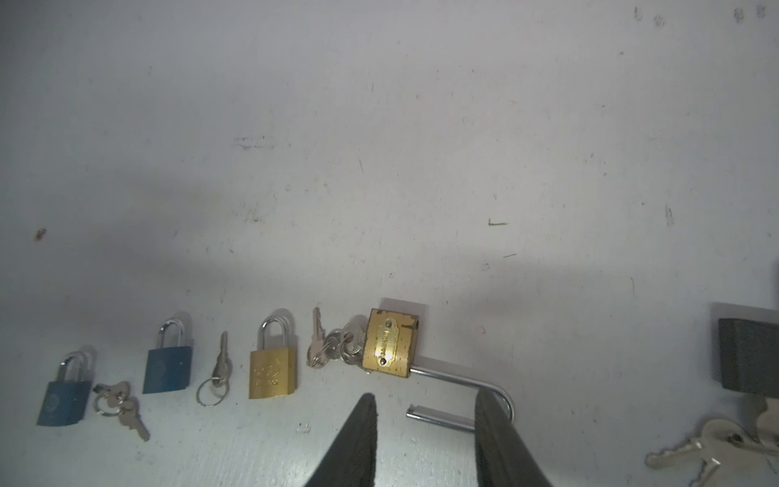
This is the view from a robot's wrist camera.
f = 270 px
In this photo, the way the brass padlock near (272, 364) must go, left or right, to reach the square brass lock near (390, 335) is right.
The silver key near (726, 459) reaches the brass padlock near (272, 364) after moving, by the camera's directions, 21.2 centimeters to the left, 2.3 centimeters up and 3.9 centimeters forward.
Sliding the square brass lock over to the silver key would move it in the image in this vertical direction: down.
